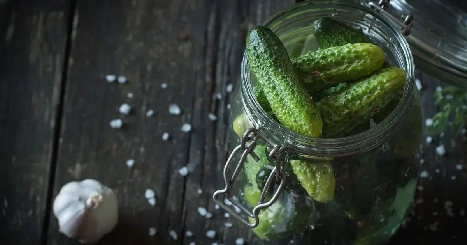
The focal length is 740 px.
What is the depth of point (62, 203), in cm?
58.0
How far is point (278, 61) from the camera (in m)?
0.449
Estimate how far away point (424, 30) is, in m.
0.566
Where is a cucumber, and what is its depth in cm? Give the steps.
Position in the image: (281, 83)
Endpoints: (251, 28), (311, 136)
Apparent size = √((311 - 251)² + (136 - 28)²) = 124 px
Physical size ≈ 7.4 cm
Distance from the camera = focal length · physical size / apparent size = 740 · 7.4 / 124 = 44.2 cm
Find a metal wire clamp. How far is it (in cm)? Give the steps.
Position in the image: (230, 181)
Endpoints: (239, 220), (259, 127)
Apparent size = √((259 - 239)² + (220 - 127)²) = 95 px
Physical size ≈ 6.0 cm
Distance from the camera = focal length · physical size / apparent size = 740 · 6.0 / 95 = 46.7 cm
